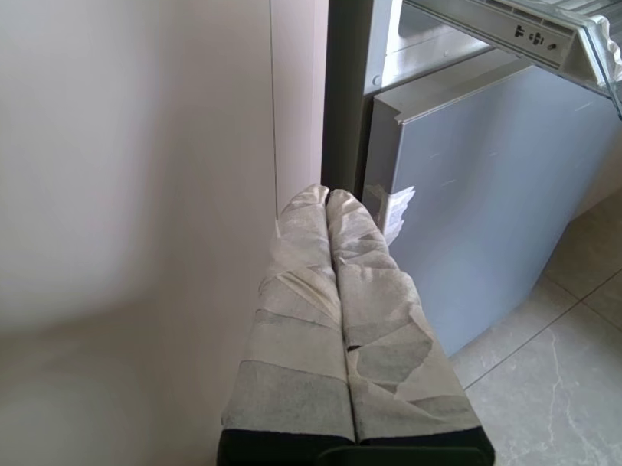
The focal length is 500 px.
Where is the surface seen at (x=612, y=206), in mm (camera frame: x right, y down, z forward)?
(897, -81, 1573)

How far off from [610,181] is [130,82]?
1407mm

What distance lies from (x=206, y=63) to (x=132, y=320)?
12.20 inches

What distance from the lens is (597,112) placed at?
0.829 meters

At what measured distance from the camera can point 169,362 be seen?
0.670 meters

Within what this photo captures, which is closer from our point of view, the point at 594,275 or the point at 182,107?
the point at 182,107

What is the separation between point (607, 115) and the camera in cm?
86.3

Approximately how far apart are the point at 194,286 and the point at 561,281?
1.111 metres

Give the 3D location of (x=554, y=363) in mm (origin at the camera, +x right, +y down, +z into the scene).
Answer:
(561, 305, 1215)

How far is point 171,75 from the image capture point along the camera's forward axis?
1.387ft

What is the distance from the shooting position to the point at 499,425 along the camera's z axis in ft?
3.622

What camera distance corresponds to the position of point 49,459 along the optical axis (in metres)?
0.638

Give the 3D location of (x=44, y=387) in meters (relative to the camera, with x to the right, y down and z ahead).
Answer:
(-0.306, 0.176, 0.552)

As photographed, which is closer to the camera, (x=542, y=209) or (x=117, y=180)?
(x=117, y=180)

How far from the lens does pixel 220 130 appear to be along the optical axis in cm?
49.0

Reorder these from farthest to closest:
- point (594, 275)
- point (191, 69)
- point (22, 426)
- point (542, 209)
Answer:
point (594, 275), point (542, 209), point (22, 426), point (191, 69)

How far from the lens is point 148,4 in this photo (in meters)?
0.374

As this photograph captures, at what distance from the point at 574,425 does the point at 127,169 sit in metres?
1.094

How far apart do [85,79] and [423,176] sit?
1.269 feet

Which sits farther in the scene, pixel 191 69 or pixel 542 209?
pixel 542 209

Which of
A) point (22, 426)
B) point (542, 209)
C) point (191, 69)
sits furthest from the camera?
point (542, 209)

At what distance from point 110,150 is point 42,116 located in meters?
0.065

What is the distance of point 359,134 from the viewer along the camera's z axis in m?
0.589
